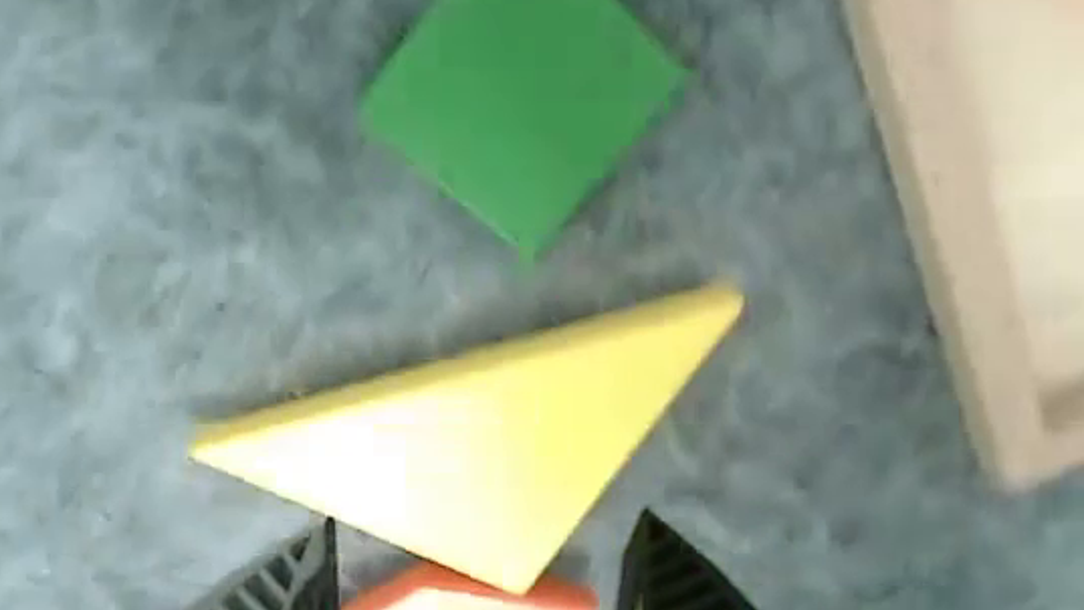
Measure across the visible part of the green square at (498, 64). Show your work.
Actual size ~ 3.4 cm
Edge pixels: (432, 8), (613, 163)
Size in the image = sqrt((613 - 432)**2 + (163 - 8)**2) = 238 px
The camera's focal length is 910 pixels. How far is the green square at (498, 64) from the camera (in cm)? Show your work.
Distance from the camera = focal length * actual size / size in the image = 910 * 3.4 / 238 = 13.0 cm
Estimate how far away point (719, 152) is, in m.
0.144
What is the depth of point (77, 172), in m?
0.138
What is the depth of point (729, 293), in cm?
14.8
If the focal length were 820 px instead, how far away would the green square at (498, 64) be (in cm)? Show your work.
Distance from the camera = focal length * actual size / size in the image = 820 * 3.4 / 238 = 11.7 cm
